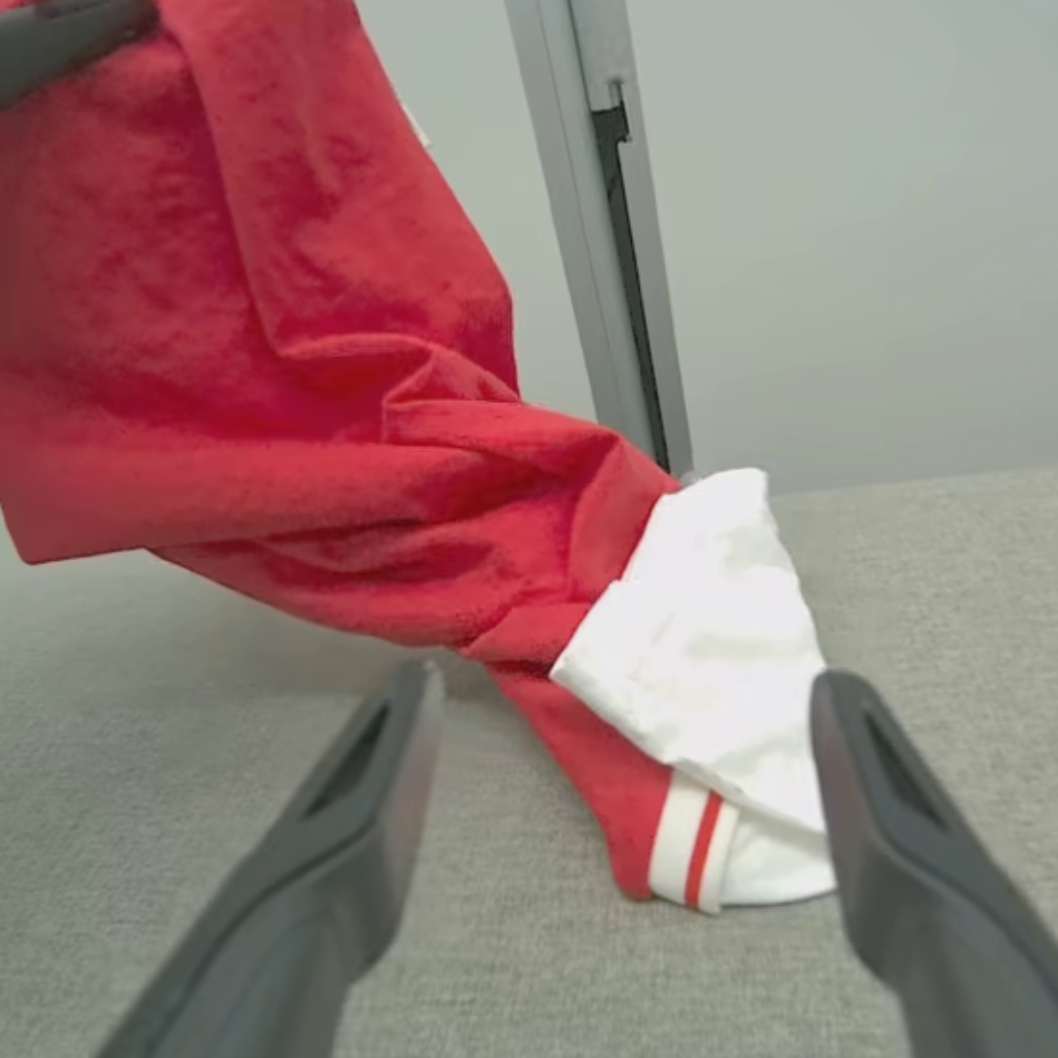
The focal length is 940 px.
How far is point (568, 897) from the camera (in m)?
0.222
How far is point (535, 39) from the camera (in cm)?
54.7
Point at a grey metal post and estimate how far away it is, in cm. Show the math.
Location: (593, 192)
Endpoints: (554, 225), (656, 208)
Apparent size = √((656 - 554)² + (225 - 208)²) = 103 px
Physical size ≈ 6.7 cm
Distance from the camera = focal length × physical size / apparent size = 940 × 6.7 / 103 = 61.1 cm
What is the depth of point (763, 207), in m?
0.578
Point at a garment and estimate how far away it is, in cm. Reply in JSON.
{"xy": [236, 347], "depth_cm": 25.4}
